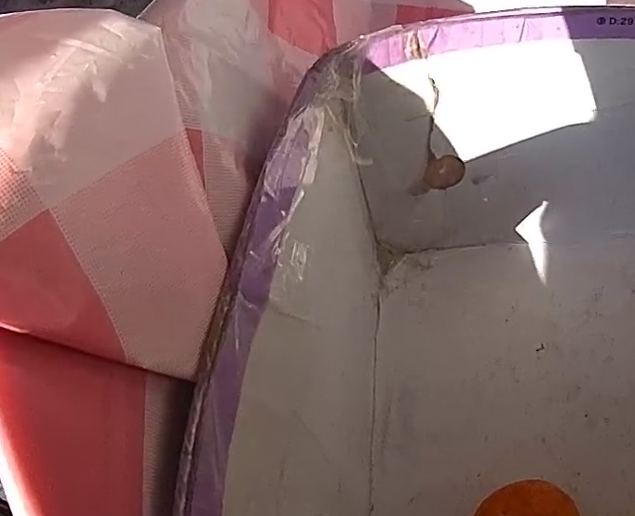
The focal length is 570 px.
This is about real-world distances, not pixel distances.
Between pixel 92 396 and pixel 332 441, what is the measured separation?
0.104 m

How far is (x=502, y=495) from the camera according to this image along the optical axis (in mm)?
177

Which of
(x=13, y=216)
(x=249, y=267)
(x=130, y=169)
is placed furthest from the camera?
(x=249, y=267)

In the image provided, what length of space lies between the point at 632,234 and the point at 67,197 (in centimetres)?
24.3

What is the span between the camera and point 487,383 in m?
0.227

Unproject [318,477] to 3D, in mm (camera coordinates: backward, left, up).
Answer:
(-171, 1, -68)

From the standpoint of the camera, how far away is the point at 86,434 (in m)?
0.100

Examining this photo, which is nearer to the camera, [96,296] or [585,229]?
[96,296]

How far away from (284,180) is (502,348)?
0.125 m

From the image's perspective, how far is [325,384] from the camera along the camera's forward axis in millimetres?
188

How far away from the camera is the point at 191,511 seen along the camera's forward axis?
0.362 feet

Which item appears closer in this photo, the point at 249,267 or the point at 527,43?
the point at 249,267

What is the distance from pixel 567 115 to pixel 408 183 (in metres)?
0.074

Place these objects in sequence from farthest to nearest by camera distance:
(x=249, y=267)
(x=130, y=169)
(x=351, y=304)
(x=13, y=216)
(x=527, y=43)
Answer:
(x=351, y=304) > (x=527, y=43) > (x=249, y=267) > (x=130, y=169) > (x=13, y=216)

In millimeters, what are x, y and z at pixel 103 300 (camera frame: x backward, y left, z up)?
(-108, 42, -6)

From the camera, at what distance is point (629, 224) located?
0.244 m

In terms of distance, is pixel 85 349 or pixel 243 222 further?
pixel 243 222

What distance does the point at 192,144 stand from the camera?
14.2cm

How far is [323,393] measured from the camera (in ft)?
0.607

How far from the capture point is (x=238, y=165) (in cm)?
16.3

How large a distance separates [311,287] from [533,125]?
0.115 m

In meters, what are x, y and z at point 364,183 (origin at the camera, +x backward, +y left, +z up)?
(-0.247, -0.019, 0.032)

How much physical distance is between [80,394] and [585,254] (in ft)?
0.746
